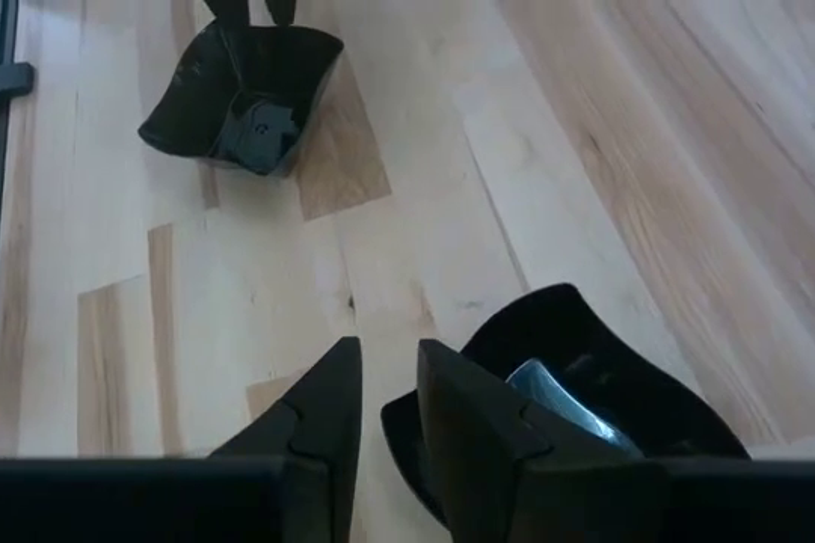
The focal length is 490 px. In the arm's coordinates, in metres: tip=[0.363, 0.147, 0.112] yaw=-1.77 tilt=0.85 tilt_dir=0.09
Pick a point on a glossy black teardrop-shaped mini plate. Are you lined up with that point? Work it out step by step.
Glossy black teardrop-shaped mini plate: pixel (230, 115)
Where the gripper would land, going straight down: (445, 424)
Offset right in the image ≈ -0.092 m
Offset up in the image ≈ 0.152 m
Image right, in the arm's axes = (cos(yaw), sin(yaw)) = (cos(-1.77), sin(-1.77)) = (-0.198, -0.980)
Image up, in the arm's axes = (-sin(yaw), cos(yaw)) = (0.980, -0.198)
Move = offset right × image right + offset up × image up = -0.092 × (-0.198, -0.980) + 0.152 × (0.980, -0.198) = (0.167, 0.060) m
Target = tip + move = (0.363, 0.147) + (0.167, 0.060) = (0.530, 0.207) m
Length of the move = √(0.167² + 0.060²) = 0.177 m
Lined up (within 0.02 m)? 0.177 ≥ 0.02, so no
